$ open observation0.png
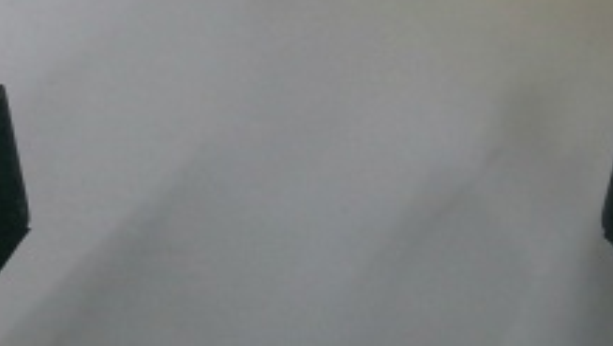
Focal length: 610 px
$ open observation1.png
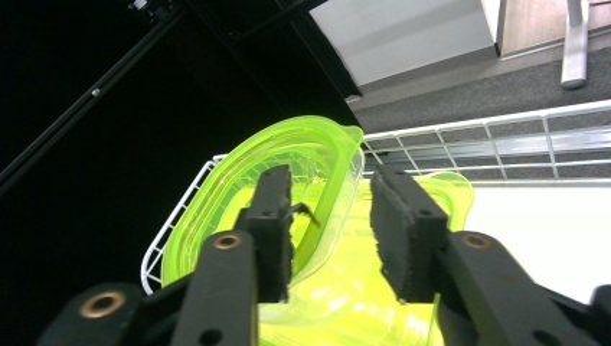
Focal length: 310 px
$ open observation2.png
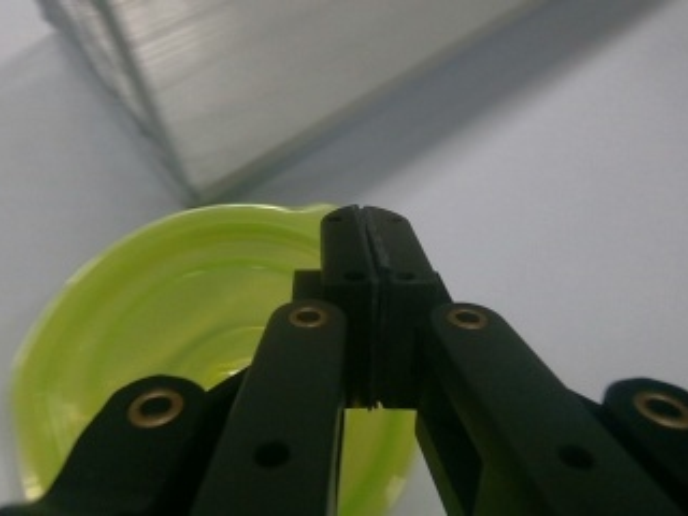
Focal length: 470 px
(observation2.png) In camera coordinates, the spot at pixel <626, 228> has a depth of 22.1 cm.
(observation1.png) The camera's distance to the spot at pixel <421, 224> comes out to 7.3 cm.
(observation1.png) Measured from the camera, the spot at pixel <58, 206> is 92.3 cm away.
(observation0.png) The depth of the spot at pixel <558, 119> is 12.6 cm.
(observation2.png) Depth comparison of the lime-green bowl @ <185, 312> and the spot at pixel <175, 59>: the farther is the spot at pixel <175, 59>.
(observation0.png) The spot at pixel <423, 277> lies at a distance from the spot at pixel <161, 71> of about 7.0 cm.
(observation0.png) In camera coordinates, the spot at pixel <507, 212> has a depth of 12.0 cm.
